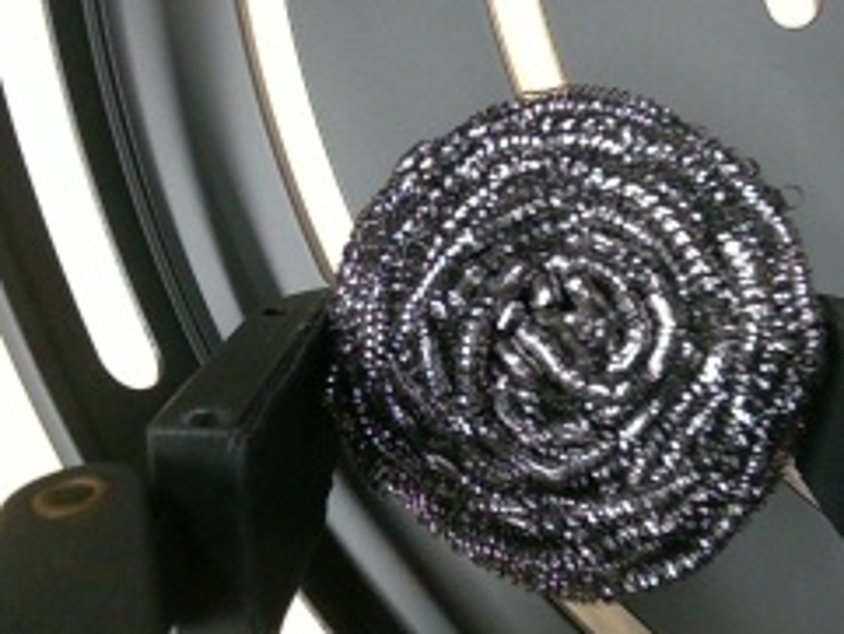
The depth of the round steel wool scourer near (579, 320) is 71mm.
For the round steel wool scourer near (579, 320), the width is 48mm.
